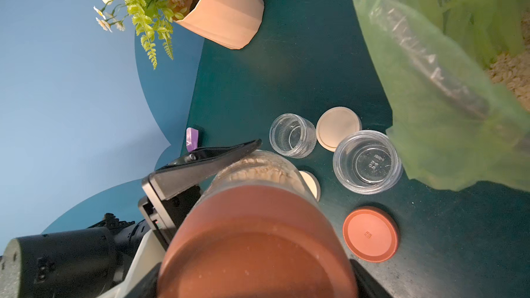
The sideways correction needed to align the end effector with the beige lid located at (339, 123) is 17 cm to the right.
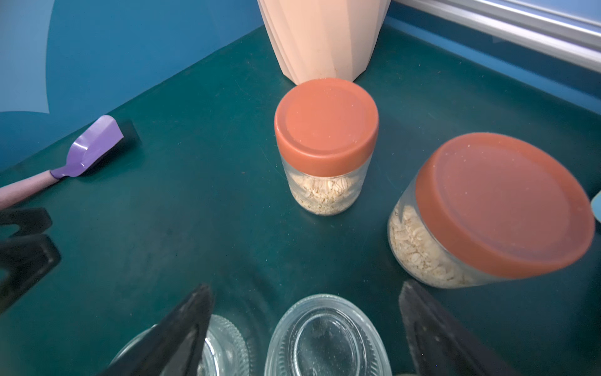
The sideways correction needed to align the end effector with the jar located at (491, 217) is 10 cm to the right.
